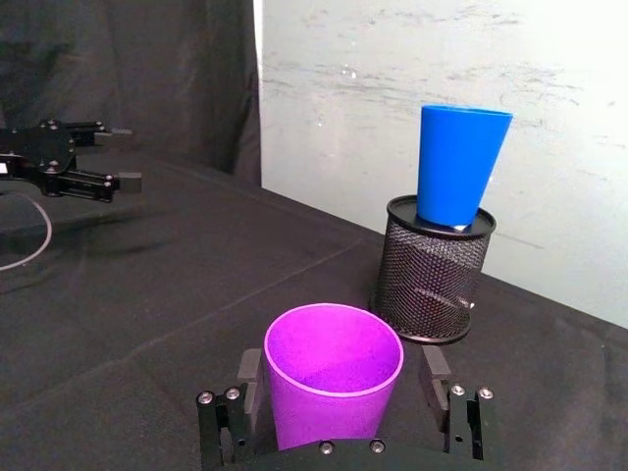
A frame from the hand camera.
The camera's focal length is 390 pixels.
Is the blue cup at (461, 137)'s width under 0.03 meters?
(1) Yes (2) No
(2) No

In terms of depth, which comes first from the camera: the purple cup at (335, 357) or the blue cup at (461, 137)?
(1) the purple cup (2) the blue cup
(1) the purple cup

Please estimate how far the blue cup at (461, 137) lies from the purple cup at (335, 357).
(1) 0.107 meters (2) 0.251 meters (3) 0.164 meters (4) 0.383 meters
(3) 0.164 meters

